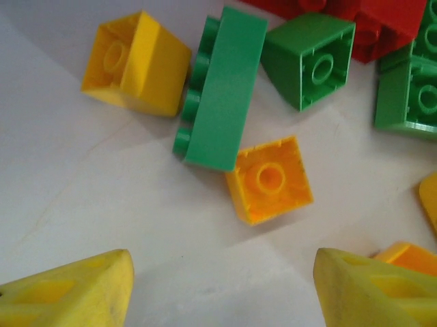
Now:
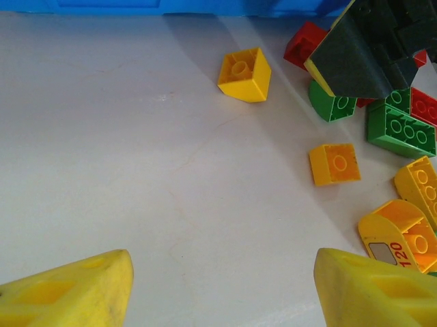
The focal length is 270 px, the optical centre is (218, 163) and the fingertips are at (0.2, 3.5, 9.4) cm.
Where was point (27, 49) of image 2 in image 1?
out of view
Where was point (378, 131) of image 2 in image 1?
[393, 114]
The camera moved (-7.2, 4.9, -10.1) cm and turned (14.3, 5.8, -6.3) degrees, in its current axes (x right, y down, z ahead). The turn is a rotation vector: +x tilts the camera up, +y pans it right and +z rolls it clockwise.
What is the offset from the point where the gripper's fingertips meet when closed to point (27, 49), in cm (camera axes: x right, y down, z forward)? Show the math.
Match in image 1: out of view, so can't triangulate
Estimated depth ≈ 18.4 cm
Right of the camera ≈ -13.2 cm
Down from the camera ≈ -7.9 cm
From the fingertips = (right, down, depth) - fingertips = (-13.2, -7.9, 18.4) - (0.2, 3.5, 9.4) = (-13.4, -11.4, 9.0) cm
Is that point where the fingertips would close? no
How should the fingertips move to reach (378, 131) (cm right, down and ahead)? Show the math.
Match in image 1: (393, 114)
Lens distortion: small
Corrected for the turn = (393, 114) rotated by (-14.3, -5.8, 6.3) degrees = (356, 200)
Shift in y = 200 - 131 = 69 px
Pixels from centre = 200 - 163 = 37 px
Depth = (focal length × move down - pixels from centre × move ahead) / shift = (270 × 4.9 - 37 × (-10.1)) / 69 = (1323 - (-373.7)) / 69 = 1696.7 / 69 = 24.6 cm
Right of the camera ≈ 14.8 cm
Down from the camera ≈ -2.9 cm
From the fingertips = (right, down, depth) - fingertips = (14.8, -2.9, 24.6) - (0.2, 3.5, 9.4) = (14.6, -6.4, 15.2) cm
Is that point where the fingertips would close? no
